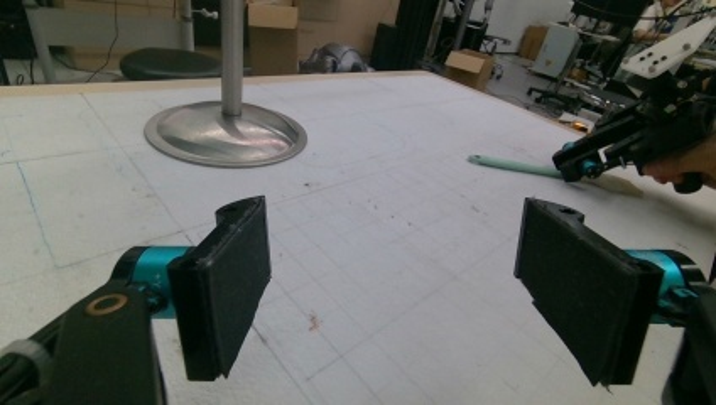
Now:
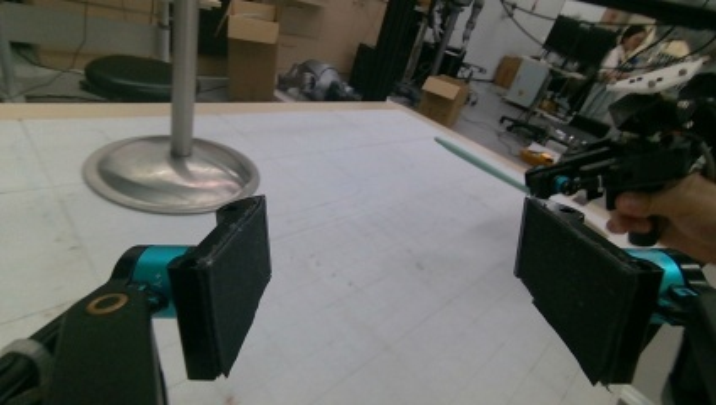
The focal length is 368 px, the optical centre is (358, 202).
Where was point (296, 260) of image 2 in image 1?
[354, 204]
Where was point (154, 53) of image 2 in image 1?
[180, 44]
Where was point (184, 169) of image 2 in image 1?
[235, 130]
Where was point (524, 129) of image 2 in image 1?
[553, 99]
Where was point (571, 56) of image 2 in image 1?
[603, 18]
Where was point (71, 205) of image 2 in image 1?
[140, 161]
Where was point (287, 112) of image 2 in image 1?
[323, 80]
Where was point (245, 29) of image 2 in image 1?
[265, 16]
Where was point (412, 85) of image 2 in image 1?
[434, 62]
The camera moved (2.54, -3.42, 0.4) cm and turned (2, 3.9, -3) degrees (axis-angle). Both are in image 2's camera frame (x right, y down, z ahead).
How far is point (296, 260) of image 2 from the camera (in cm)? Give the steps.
Match in image 1: (354, 204)
Lens distortion: small
Corrected for the turn = (354, 204) rotated by (-2, -3.9, 3) degrees = (328, 216)
Disparity in y = 216 − 260 = -44 px
Pixels from centre = 216 − 202 = 14 px
Depth = (focal length × move down − pixels from centre × move ahead) / disparity = (368 × (-3.42) − 14 × 0.4) / (-44) = (-1258.56 − 5.6) / (-44) = -1264.16 / (-44) = 28.7 cm
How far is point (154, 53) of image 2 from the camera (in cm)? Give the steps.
Match in image 1: (180, 44)
Lens distortion: small
Corrected for the turn = (180, 44) rotated by (-2, -3.9, 3) degrees = (159, 44)
Disparity in y = 44 − 53 = -9 px, too small to triangulate
Estimated depth ≈ 180.7 cm
